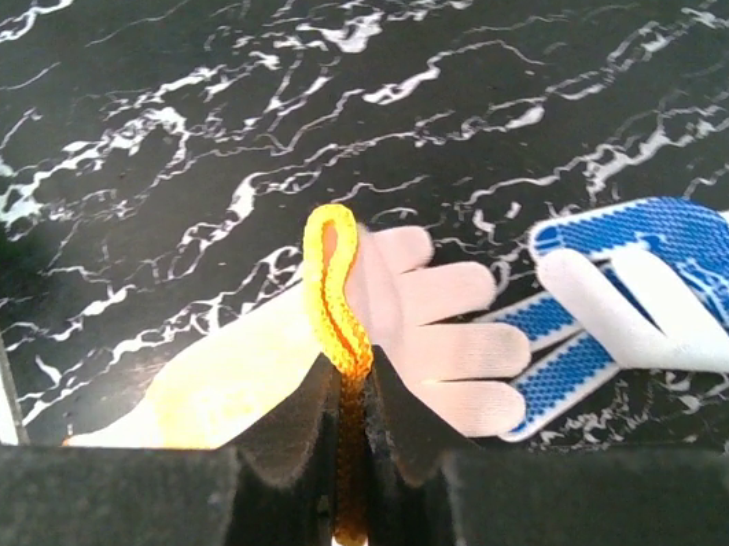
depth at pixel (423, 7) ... 14.8 inches.
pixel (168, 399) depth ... 12.4 inches.
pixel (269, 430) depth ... 3.3 inches.
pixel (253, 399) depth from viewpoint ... 12.0 inches.
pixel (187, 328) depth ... 12.9 inches.
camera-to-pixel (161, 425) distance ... 12.1 inches.
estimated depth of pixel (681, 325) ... 11.2 inches.
